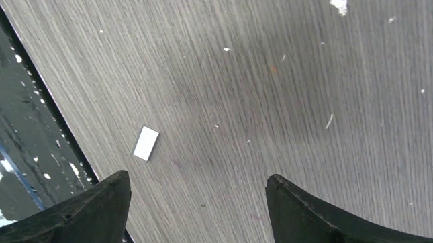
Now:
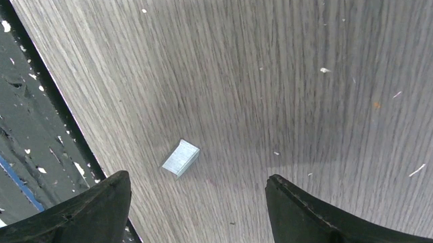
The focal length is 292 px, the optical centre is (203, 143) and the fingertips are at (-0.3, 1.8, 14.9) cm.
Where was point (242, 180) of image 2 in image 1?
[198, 157]
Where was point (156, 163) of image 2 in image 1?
[130, 152]
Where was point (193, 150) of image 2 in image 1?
[153, 134]
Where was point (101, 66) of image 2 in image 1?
[80, 76]
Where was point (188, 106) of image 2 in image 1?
[142, 96]
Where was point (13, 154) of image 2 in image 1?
[25, 164]
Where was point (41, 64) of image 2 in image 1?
[41, 82]
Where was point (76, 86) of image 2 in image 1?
[65, 95]
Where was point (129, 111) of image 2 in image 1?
[103, 108]
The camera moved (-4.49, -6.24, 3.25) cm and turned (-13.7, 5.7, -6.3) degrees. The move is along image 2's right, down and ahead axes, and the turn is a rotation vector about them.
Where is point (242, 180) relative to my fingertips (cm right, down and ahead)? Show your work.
In image 1: (198, 157)
Lens distortion: small
Corrected for the turn = (198, 157) rotated by (13.7, -5.7, 6.3) degrees = (171, 84)
Disparity in y = 84 − 180 = -96 px
Pixels from centre = 84 − 143 = -59 px
Depth = (focal length × move down − pixels from centre × move ahead) / disparity = (292 × (-6.24) − (-59) × 3.25) / (-96) = (-1822.08 − (-191.75)) / (-96) = -1630.33 / (-96) = 17.0 cm
Right of the camera = (x − centre x) × depth / focal length = (242 − 203) × 17.0 / 292 = 2.3 cm
Down from the camera = (y − centre y) × depth / focal length = (180 − 143) × 17.0 / 292 = 2.2 cm
From the fingertips = (right, down, depth) − fingertips = (2.3, 2.2, 17.0) − (-0.3, 1.8, 14.9) = (2.6, 0.4, 2.1) cm
Would closing now pinch that exact spot? maybe
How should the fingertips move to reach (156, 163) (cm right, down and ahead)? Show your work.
In image 1: (130, 152)
Lens distortion: small
Corrected for the turn = (130, 152) rotated by (13.7, -5.7, 6.3) degrees = (99, 70)
Disparity in y = 70 − 163 = -93 px
Pixels from centre = 70 − 143 = -73 px
Depth = (focal length × move down − pixels from centre × move ahead) / disparity = (292 × (-6.24) − (-73) × 3.25) / (-93) = (-1822.08 − (-237.25)) / (-93) = -1584.83 / (-93) = 17.0 cm
Right of the camera = (x − centre x) × depth / focal length = (156 − 203) × 17.0 / 292 = -2.7 cm
Down from the camera = (y − centre y) × depth / focal length = (163 − 143) × 17.0 / 292 = 1.2 cm
From the fingertips = (right, down, depth) − fingertips = (-2.7, 1.2, 17.0) − (-0.3, 1.8, 14.9) = (-2.4, -0.6, 2.1) cm
Would closing now pinch that exact spot? no
